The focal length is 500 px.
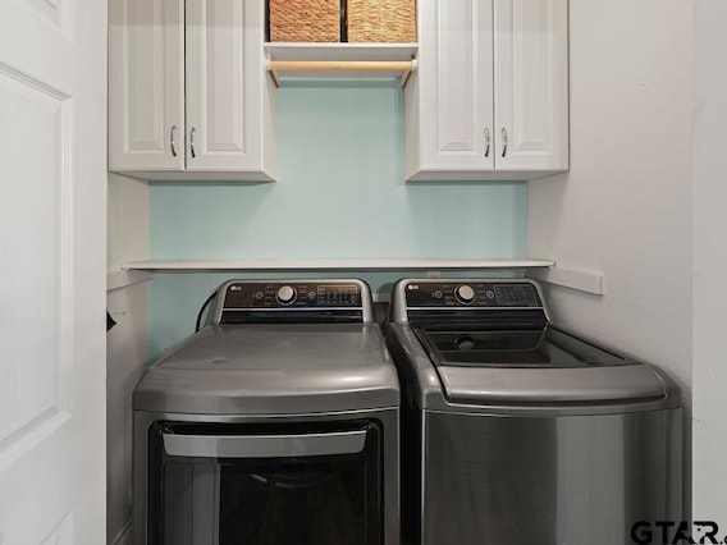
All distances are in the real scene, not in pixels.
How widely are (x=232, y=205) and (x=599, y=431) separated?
1553 millimetres

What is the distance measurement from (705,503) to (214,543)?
102cm

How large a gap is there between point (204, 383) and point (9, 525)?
1.82 feet

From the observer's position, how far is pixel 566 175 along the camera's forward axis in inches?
70.9

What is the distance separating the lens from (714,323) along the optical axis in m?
0.85

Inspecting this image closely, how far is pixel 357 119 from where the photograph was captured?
208 cm

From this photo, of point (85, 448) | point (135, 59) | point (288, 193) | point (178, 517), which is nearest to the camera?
point (85, 448)

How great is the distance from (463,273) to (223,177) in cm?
106

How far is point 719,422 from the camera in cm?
85

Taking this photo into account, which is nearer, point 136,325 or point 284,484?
point 284,484

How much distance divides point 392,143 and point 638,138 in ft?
3.14

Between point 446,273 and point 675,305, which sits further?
point 446,273

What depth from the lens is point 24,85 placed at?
2.24ft

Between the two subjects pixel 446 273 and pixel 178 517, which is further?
pixel 446 273

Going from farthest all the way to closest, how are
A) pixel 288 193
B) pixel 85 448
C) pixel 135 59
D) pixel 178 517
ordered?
pixel 288 193
pixel 135 59
pixel 178 517
pixel 85 448

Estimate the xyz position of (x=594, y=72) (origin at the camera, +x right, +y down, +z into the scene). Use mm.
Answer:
(728, -632, 1600)

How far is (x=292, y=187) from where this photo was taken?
81.8 inches

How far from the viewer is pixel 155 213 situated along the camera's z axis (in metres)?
2.04

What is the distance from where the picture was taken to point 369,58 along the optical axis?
6.03 feet

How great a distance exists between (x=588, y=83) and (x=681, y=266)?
0.72 m

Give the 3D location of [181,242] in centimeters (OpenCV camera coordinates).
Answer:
(-76, -12, 205)

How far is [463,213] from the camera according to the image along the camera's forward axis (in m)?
2.13

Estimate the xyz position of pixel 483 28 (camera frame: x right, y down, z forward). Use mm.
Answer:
(409, -835, 1724)
